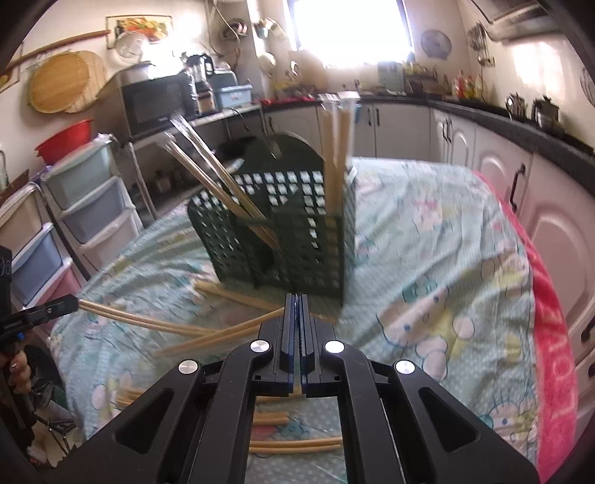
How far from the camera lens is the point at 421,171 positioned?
0.479 meters

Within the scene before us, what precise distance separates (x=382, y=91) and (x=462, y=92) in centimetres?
70.6

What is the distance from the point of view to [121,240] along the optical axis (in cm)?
75.8

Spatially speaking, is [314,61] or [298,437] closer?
[298,437]

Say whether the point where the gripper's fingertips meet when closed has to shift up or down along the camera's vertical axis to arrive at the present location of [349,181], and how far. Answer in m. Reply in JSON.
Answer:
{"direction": "up", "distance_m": 0.092}

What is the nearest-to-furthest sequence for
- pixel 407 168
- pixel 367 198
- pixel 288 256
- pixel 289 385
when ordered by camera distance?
pixel 289 385 < pixel 288 256 < pixel 367 198 < pixel 407 168

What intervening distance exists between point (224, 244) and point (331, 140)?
162 millimetres

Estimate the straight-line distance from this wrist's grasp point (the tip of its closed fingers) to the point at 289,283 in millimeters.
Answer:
123

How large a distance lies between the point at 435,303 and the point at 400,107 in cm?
154.2

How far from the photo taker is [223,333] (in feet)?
0.720

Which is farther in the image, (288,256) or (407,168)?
(407,168)

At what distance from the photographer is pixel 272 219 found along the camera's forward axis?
7.88 inches

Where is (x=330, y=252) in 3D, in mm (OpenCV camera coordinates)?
(31, 7, 202)

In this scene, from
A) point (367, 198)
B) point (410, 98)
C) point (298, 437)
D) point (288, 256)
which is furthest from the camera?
point (410, 98)

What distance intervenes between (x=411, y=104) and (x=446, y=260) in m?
1.477

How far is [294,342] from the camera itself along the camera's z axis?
0.086m

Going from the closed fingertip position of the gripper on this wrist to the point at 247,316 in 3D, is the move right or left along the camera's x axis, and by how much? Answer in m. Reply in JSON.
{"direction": "left", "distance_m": 0.054}

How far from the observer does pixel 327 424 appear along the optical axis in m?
0.135

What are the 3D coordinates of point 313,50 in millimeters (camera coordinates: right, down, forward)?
(162, -1790, 1528)

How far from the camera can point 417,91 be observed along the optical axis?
1389 mm

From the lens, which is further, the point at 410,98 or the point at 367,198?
the point at 410,98

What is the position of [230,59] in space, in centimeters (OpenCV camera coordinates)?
(-57.1, -162.9, 145.4)

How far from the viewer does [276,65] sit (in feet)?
5.375

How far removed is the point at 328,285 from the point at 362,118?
1539 mm

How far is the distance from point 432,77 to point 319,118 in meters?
1.114

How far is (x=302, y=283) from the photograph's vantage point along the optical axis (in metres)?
0.246

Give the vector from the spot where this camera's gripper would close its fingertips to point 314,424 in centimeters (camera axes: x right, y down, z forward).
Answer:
(1.3, 10.3, 0.8)
